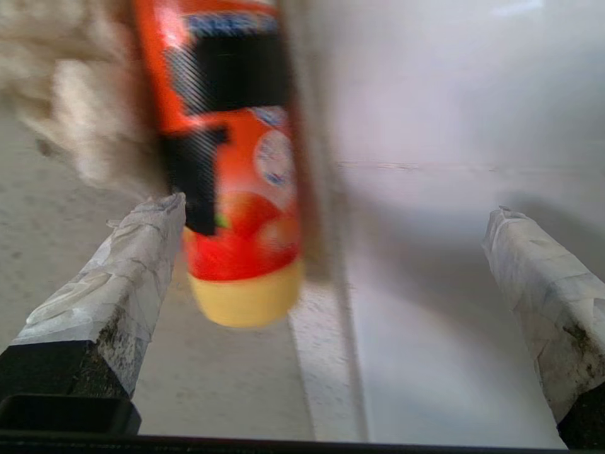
1. How far apart are the point at (517, 429) and the point at (254, 93) in real space, point to point? Reply in plain English.
Straight-line distance, the point at (517, 429) to the point at (254, 93): 0.195 meters.
2. How far apart are the point at (604, 171) and the point at (490, 202) in real space, point to point? Reply in plain English.
Straight-line distance, the point at (604, 171) to the point at (490, 202): 0.038 meters.
3. How far apart are the point at (261, 387) and the point at (542, 25) in real space, point to point? Reply in plain English.
Straight-line distance, the point at (261, 387) to the point at (542, 25): 0.201 meters.
4. depth of the point at (261, 387)
Use a full sentence.
The distance between the lens and the point at (261, 387) is 0.220 meters.
5. Let me know the depth of the point at (254, 93). Use a full sentence.
Along the camera's viewing axis, the point at (254, 93) is 0.161 meters out.
6. From the camera's point of view, is the point at (490, 202) more than 0.4 meters away?
Nope
7. Tell me the distance between the camera and the point at (542, 25). Use a full sentence.
In camera coordinates, the point at (542, 25) has a depth of 0.128 meters.
8. I'm checking: the point at (604, 171) further than 0.1 meters from the camera?
Yep
